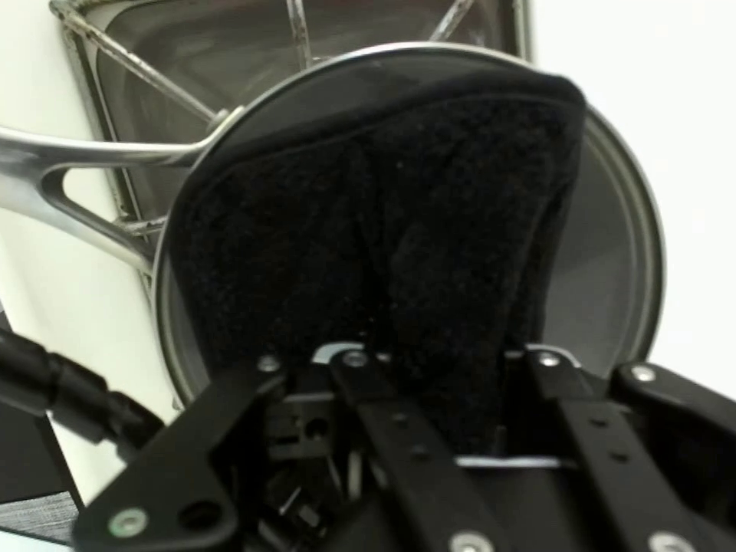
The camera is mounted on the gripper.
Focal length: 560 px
[request] Figure out the depth difference between pixel (674, 57) and the closer pixel (357, 514)
I need it in cm.
[reply] 20.5cm
[request] Looking at this photo, is pixel (676, 228) or pixel (474, 337) farther from where the picture was taken?
[reply] pixel (676, 228)
[request] Which sits closer to the camera, pixel (441, 250) or pixel (76, 61), in this frame?
[reply] pixel (441, 250)
[request] How far from the camera would you say pixel (663, 347) is? I need it in cm.
[reply] 34.5cm
[request] How far is pixel (663, 347) away from pixel (357, 514)? I need it in cm.
[reply] 31.4cm
